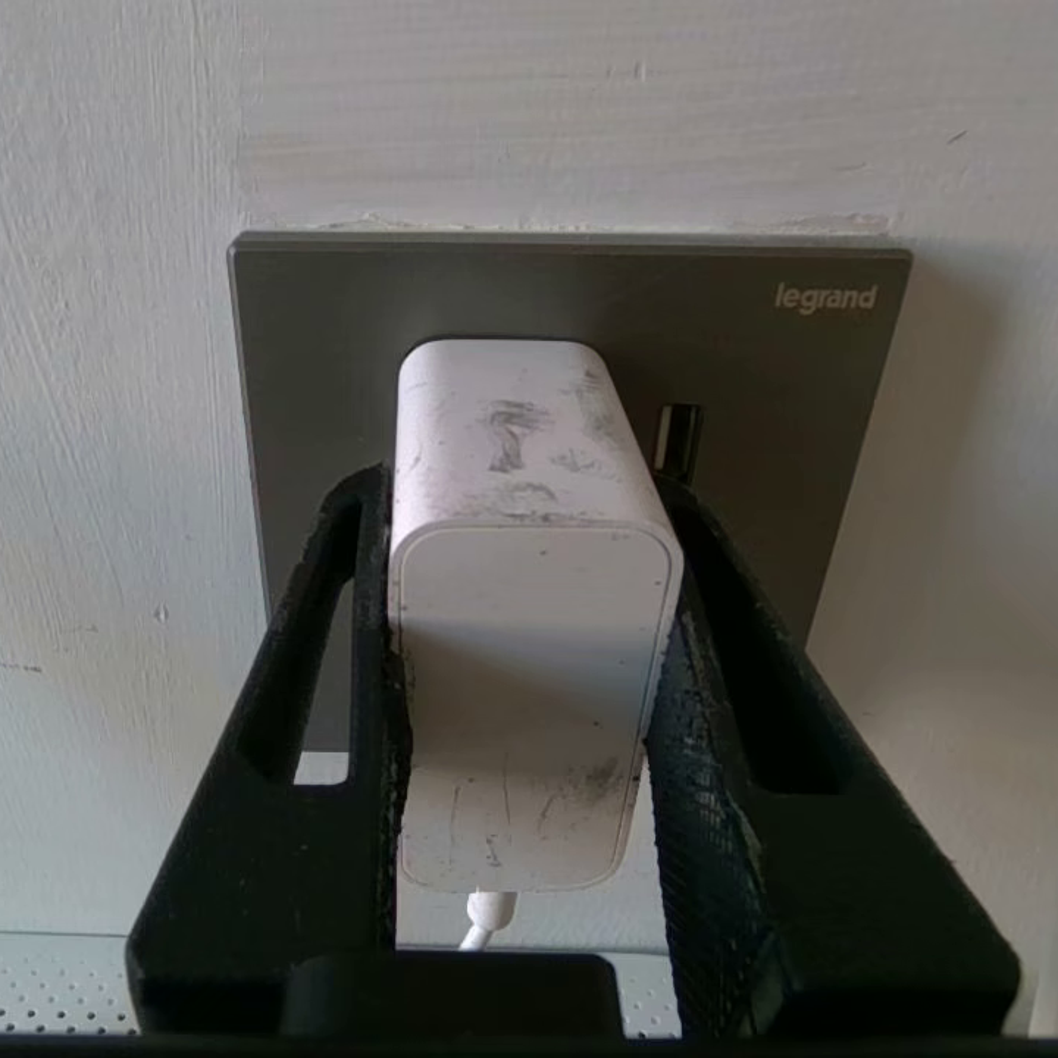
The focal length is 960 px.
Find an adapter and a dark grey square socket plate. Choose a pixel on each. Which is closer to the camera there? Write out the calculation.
Adapter: at (526, 588), depth ≈ 9.7 cm
Dark grey square socket plate: at (567, 293), depth ≈ 12.8 cm
Depths: 9.7 < 12.8
Closer: adapter
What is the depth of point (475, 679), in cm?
10.3
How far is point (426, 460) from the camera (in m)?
0.104
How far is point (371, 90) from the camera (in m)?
0.121
